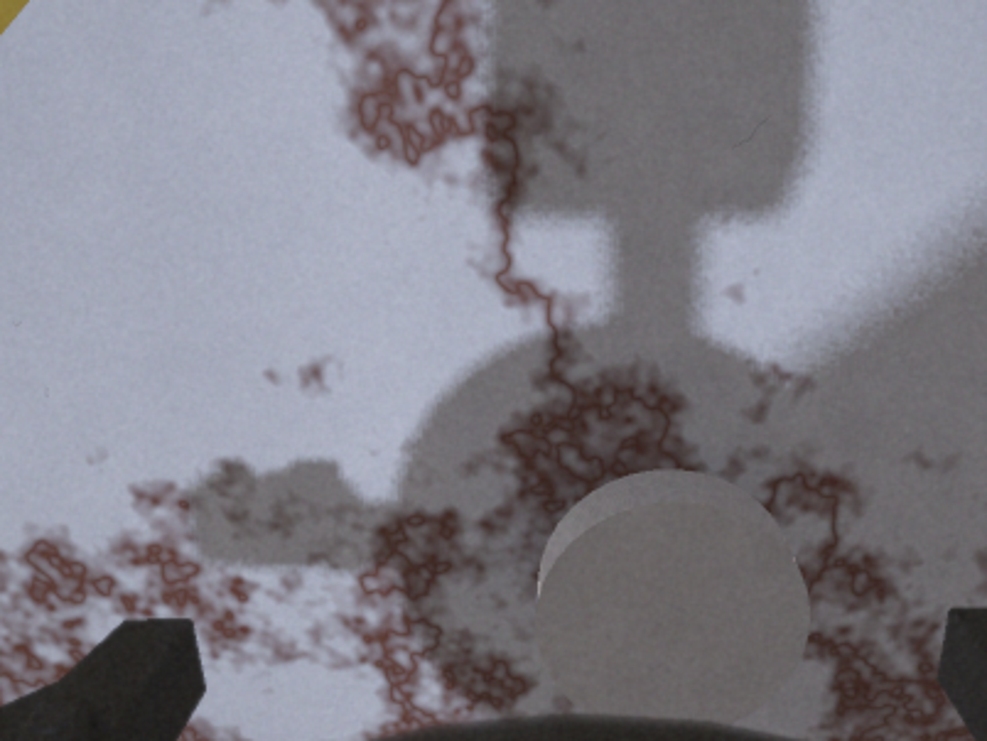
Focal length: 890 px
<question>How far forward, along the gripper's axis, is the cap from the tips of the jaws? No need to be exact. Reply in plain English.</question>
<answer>The remaining forward travel before the fingers are even with the cap is 64 mm.</answer>
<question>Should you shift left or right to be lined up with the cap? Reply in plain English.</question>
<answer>To grasp the cap, the jaws have to slide right.</answer>
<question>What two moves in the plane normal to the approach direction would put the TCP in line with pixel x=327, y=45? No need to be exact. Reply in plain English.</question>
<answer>Centering the claw on pixel x=327, y=45 means moving it 45 mm to the left and 77 mm up.</answer>
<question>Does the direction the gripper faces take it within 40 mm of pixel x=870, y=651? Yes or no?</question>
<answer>no</answer>
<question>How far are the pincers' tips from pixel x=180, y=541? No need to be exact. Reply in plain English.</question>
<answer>The straight-line distance between the gripper tips and pixel x=180, y=541 is 127 mm.</answer>
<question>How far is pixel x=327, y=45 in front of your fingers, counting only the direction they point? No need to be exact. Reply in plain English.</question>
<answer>Looking down the gripper's axis, the fingertips are behind pixel x=327, y=45 by 85 mm.</answer>
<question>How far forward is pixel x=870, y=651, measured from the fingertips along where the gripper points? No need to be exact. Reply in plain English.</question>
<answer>The remaining forward travel before the fingers are even with pixel x=870, y=651 is 80 mm.</answer>
